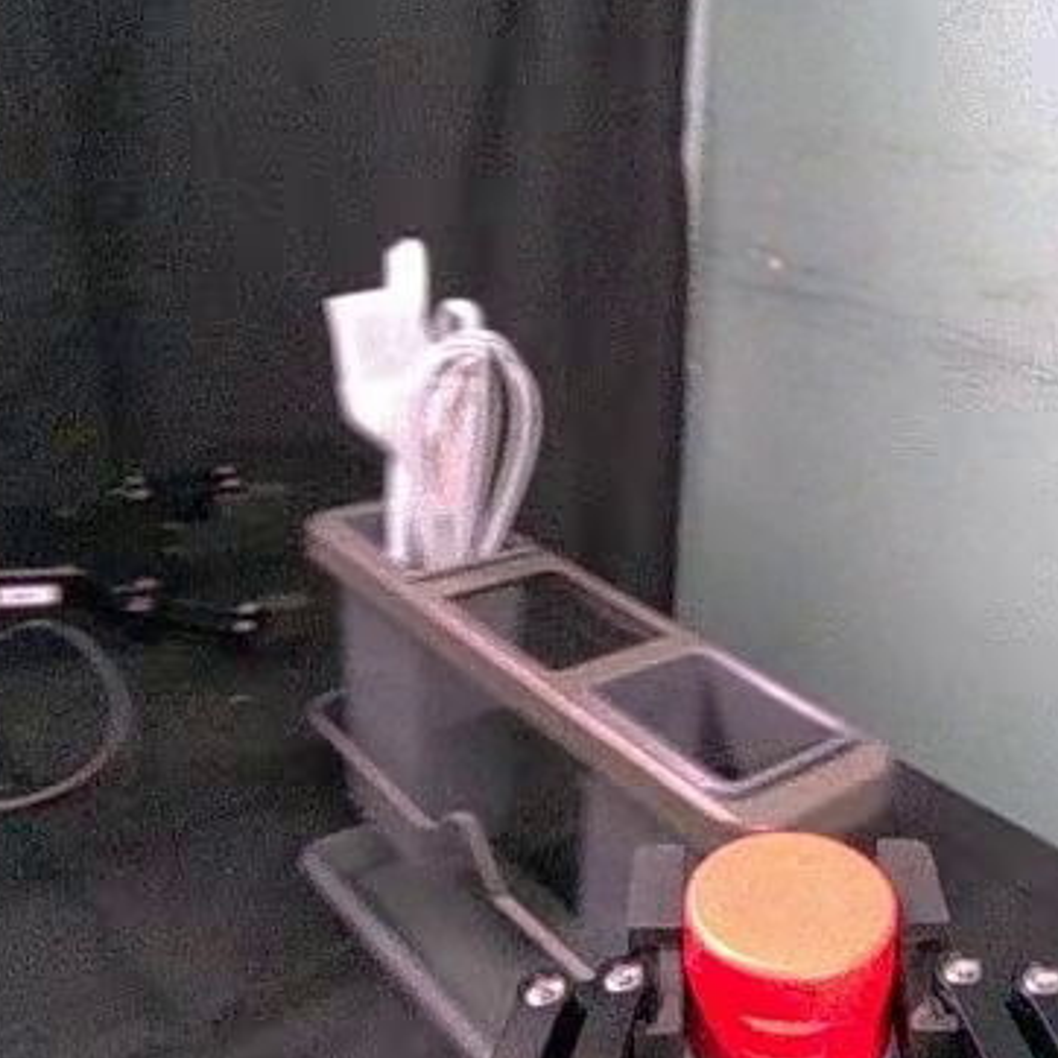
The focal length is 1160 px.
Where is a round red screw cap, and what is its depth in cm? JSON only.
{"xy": [793, 913], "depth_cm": 13.1}
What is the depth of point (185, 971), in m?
0.42
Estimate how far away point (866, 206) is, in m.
0.92
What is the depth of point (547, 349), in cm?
107.7
